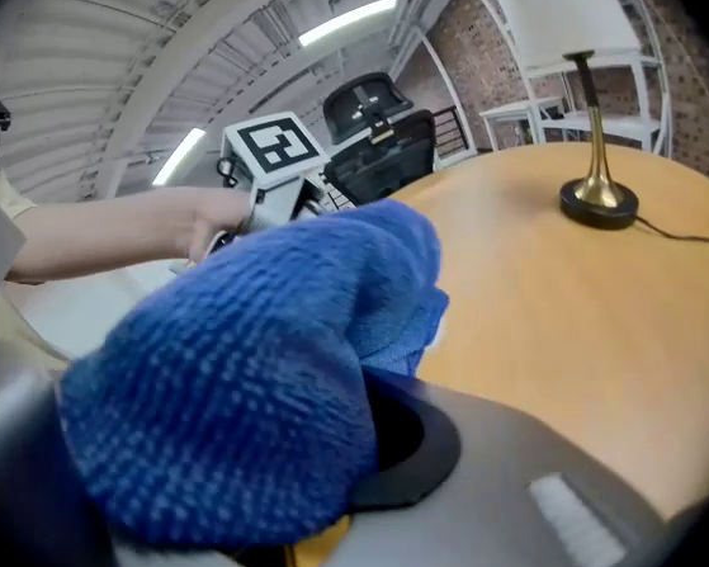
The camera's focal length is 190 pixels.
When you look at this picture and think about how far things are from the camera, which would you say is nearer, the spot at pixel (359, 185) or the spot at pixel (501, 383)? Answer in a sentence. It looks like the spot at pixel (501, 383) is nearer.
The spot at pixel (225, 237) nearer to the lens than the spot at pixel (412, 107)? True or false? True.
Who is nearer to the camera, the spot at pixel (478, 377) or the spot at pixel (217, 232)? Answer in a sentence. The spot at pixel (217, 232) is closer to the camera.
